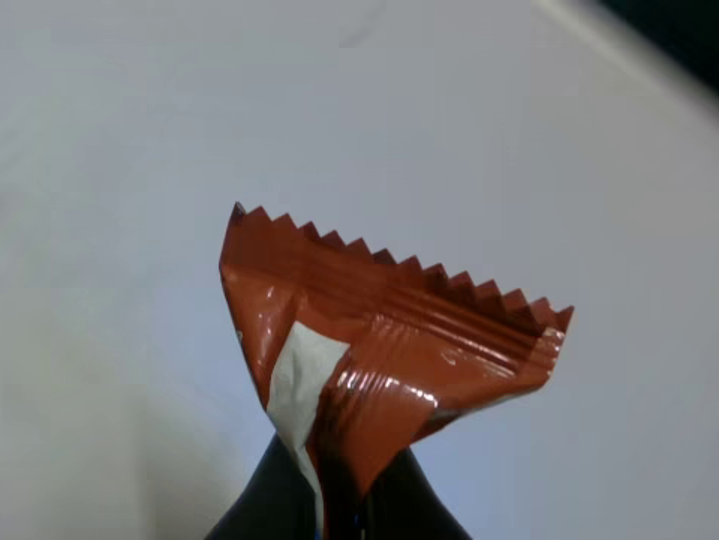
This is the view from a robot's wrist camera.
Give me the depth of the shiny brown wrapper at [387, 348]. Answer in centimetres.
The shiny brown wrapper at [387, 348] sits about 7.6cm away.
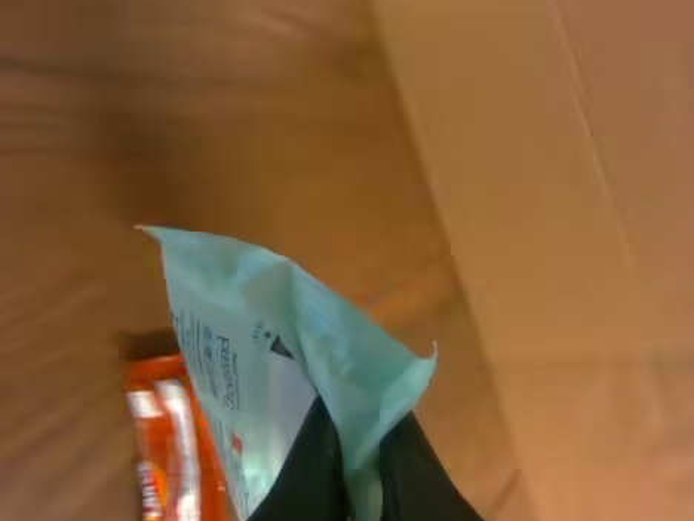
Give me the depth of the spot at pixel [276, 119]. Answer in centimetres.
The spot at pixel [276, 119] sits about 40.2cm away.
